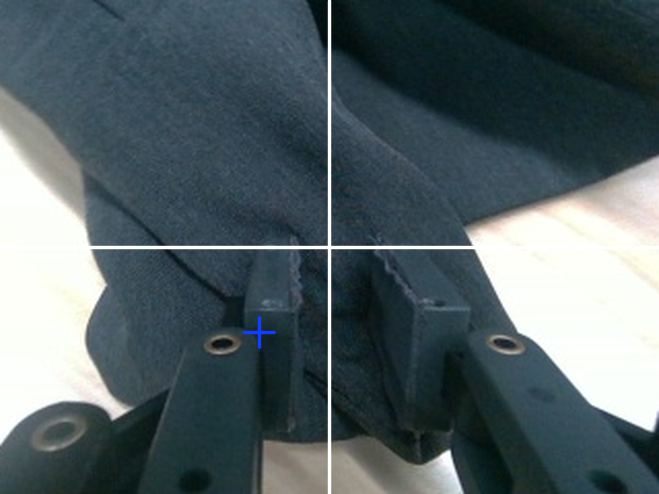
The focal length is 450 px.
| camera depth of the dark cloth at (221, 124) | 11.3 cm. |
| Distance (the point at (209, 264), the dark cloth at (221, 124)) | 3.7 cm. |
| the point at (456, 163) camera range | 11.7 cm. |
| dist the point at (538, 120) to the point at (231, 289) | 8.9 cm. |
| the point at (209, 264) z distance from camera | 10.2 cm. |
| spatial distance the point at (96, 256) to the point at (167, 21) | 6.7 cm. |
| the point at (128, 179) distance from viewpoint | 11.2 cm. |
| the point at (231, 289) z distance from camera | 9.9 cm. |
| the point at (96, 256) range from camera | 10.6 cm. |
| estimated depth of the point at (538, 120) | 11.9 cm. |
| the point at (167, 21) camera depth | 11.9 cm. |
